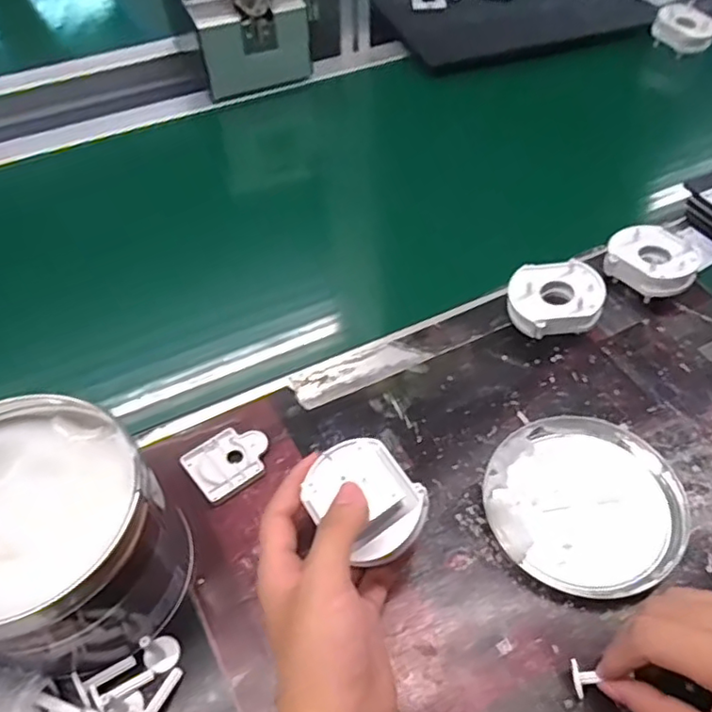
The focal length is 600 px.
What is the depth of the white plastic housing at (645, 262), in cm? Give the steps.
Edges: (602, 264), (700, 264)
Physical size ≈ 8.1 cm
Size in pixels = 700 - 602 = 98 px
Depth = focal length × physical size / size in pixels = 600 × 8.1 / 98 = 49.6 cm
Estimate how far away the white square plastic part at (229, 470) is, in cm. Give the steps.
Edges: (193, 483), (266, 434)
Physical size ≈ 6.0 cm
Size in pixels = √((266 - 193)² + (483 - 434)²) = 88 px
Depth = focal length × physical size / size in pixels = 600 × 6.0 / 88 = 40.9 cm
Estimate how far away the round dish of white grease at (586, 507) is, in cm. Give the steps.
Edges: (483, 507), (690, 509)
Physical size ≈ 13.7 cm
Size in pixels = √((690 - 483)² + (509 - 507)²) = 207 px
Depth = focal length × physical size / size in pixels = 600 × 13.7 / 207 = 39.7 cm
